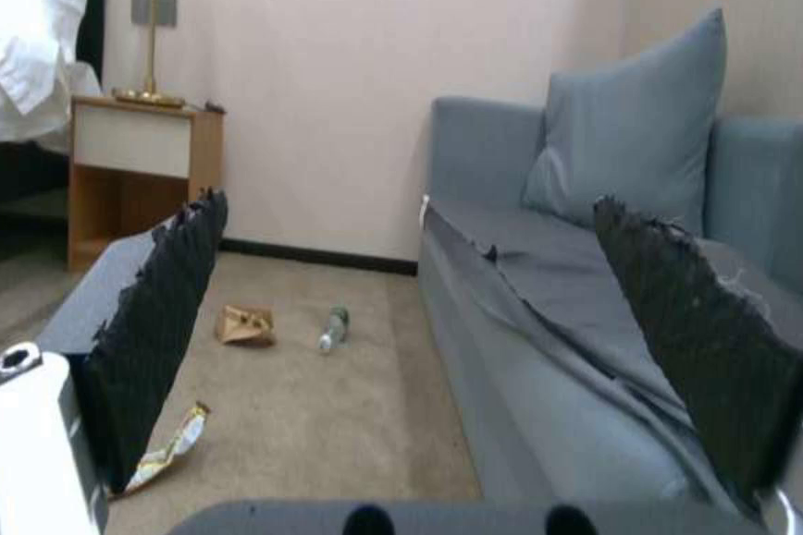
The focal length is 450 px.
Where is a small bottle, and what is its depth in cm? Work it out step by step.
Pixel: (338, 322)
Opposite edges: (326, 353), (344, 308)
Size in the image = sqrt((344 - 326)^2 + (353 - 308)^2) = 48 px
Physical size: about 13.4 cm
Distance = focal length * physical size / size in the image = 450 * 13.4 / 48 = 125.6 cm
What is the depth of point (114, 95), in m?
1.453
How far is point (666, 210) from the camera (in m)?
1.168
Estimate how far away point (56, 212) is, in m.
1.805
